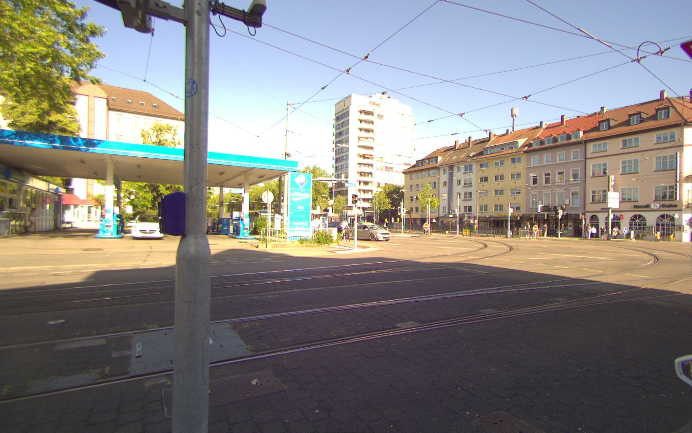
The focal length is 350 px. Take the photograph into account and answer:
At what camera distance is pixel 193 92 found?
157 centimetres

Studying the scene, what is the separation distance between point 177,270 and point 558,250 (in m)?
16.8

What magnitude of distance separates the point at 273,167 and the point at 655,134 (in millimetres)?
55150

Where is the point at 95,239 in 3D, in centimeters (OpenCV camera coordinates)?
(-1292, 97, 1810)

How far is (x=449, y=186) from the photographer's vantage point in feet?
257

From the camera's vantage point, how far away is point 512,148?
2546 inches

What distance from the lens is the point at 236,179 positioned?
3231 centimetres

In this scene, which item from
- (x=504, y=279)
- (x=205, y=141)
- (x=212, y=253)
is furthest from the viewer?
(x=212, y=253)

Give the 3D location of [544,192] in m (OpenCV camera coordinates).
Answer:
(33.29, -4.27, 60.45)

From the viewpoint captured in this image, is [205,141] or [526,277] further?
[526,277]

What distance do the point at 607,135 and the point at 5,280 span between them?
6482 cm

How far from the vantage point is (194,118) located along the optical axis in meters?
1.58

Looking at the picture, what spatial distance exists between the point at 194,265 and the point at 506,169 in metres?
66.1

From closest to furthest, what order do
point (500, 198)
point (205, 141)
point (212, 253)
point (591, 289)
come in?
point (205, 141)
point (591, 289)
point (212, 253)
point (500, 198)

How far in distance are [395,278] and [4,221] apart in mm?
22327

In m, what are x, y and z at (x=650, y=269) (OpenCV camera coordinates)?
(9.02, 1.45, 10.62)

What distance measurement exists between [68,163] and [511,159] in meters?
67.0

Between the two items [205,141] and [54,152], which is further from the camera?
[54,152]

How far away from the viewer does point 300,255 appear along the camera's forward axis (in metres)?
14.1

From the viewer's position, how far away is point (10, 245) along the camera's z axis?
1440 cm

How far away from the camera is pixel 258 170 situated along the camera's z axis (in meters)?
26.2

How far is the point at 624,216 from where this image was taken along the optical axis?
165 ft

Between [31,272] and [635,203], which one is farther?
[635,203]
